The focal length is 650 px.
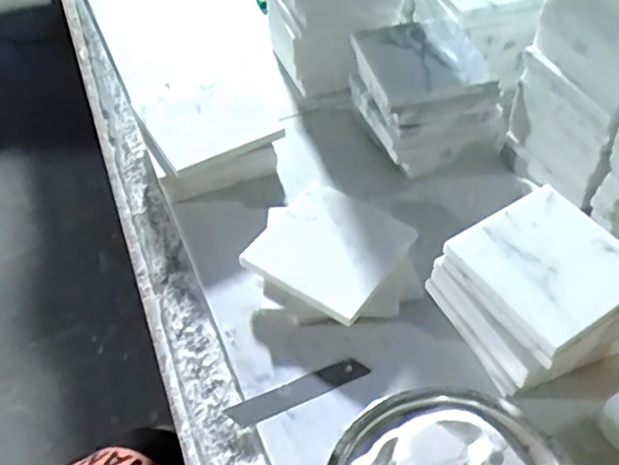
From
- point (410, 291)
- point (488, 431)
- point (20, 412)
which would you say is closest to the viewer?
point (488, 431)

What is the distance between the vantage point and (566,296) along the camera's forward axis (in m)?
0.400

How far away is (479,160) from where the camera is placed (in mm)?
590

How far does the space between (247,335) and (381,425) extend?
0.412ft

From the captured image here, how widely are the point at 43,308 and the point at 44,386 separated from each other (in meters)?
0.145

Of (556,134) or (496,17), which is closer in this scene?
(556,134)

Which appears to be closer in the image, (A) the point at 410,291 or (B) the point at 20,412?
(A) the point at 410,291

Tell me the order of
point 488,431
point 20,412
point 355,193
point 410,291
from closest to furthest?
point 488,431, point 410,291, point 355,193, point 20,412

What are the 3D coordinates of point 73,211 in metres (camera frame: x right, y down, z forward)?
(-0.471, -0.042, 1.310)

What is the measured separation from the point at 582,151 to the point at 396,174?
0.518 feet

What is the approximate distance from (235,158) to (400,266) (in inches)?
6.67

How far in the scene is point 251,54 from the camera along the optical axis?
3.672ft

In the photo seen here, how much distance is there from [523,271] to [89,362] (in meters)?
1.024

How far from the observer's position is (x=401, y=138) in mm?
548

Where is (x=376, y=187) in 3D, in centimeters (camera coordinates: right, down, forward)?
(5.8, -3.9, 55.9)

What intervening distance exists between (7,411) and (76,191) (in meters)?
0.435

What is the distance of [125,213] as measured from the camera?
0.572 m

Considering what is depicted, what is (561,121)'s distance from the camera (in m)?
0.499

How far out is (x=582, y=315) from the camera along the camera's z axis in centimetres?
39.3

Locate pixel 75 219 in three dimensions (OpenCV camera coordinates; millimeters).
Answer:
(-464, -26, 1302)

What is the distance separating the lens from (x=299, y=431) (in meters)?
0.437

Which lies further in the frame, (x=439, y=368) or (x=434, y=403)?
(x=439, y=368)

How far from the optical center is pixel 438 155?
22.64 inches
